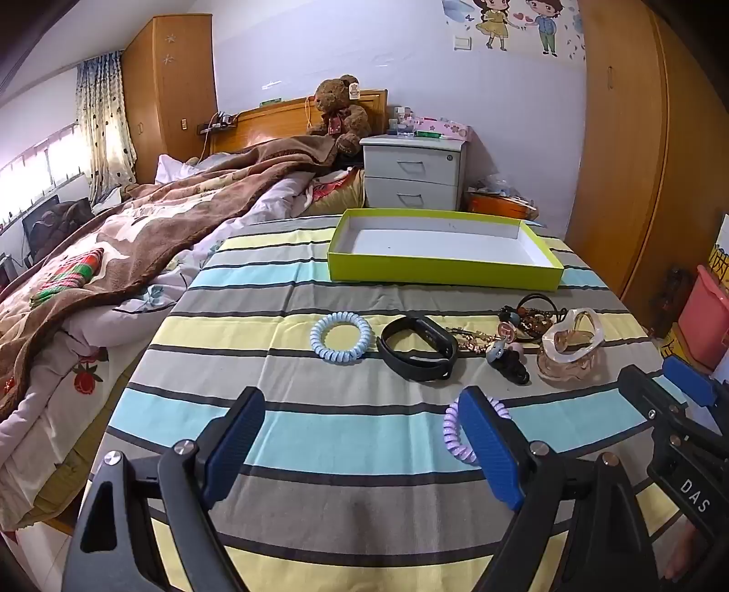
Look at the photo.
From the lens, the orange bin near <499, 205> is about 1.120 m away.
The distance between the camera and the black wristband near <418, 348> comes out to 0.230 m.
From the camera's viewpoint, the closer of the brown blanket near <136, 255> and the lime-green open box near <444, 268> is the lime-green open box.
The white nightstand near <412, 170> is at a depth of 0.983 m.
